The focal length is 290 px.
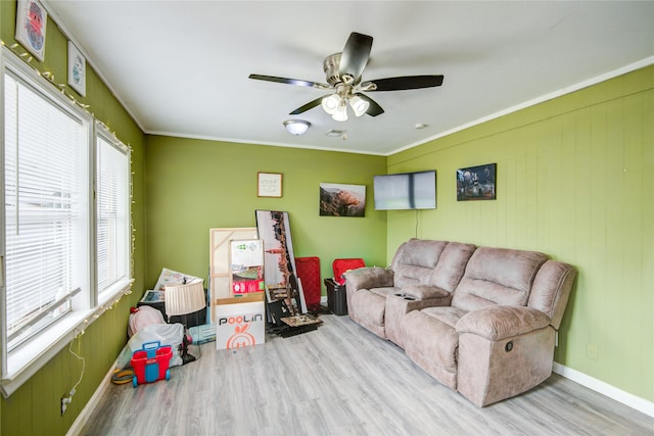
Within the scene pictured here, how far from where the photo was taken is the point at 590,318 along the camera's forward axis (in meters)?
2.44

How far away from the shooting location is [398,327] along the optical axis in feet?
9.85

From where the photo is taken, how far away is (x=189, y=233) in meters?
4.03

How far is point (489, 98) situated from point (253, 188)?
10.4 ft

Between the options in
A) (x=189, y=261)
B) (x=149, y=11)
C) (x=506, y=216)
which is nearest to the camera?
(x=149, y=11)

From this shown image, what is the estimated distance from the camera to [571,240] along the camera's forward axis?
2562mm

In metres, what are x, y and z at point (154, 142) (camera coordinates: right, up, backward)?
(-2.33, 1.02, -3.91)

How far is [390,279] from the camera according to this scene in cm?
398

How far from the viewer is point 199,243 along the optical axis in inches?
160

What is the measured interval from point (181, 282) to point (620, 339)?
4533 millimetres

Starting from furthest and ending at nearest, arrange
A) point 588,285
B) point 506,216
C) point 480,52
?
1. point 506,216
2. point 588,285
3. point 480,52

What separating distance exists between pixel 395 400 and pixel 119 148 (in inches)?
131

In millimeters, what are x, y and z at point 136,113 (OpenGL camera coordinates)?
(-2115, 1157, -3207)

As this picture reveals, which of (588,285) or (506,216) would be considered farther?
(506,216)

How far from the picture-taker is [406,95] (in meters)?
2.69

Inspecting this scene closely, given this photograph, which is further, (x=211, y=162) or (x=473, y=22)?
(x=211, y=162)

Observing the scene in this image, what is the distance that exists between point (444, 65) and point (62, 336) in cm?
302

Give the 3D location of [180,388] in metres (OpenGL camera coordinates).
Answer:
(-1.24, -1.44, -2.44)

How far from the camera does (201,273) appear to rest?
4.06 metres

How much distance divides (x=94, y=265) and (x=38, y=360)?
2.60ft

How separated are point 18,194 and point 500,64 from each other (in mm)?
3047

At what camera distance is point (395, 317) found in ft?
9.96
